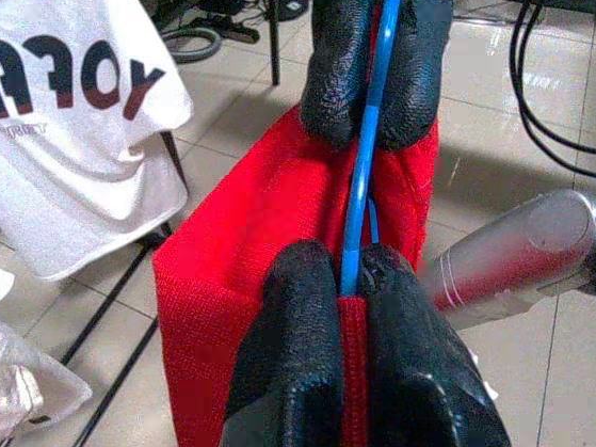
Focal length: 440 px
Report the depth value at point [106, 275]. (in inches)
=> Roughly 41.5 in from the viewpoint.
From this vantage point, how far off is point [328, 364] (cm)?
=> 6.1 cm.
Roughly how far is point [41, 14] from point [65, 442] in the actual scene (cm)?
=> The distance is about 76.2 cm.
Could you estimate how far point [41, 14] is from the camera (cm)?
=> It's roughly 56.7 cm from the lens.
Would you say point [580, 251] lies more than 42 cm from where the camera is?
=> No.
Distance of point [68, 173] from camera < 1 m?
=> Yes.
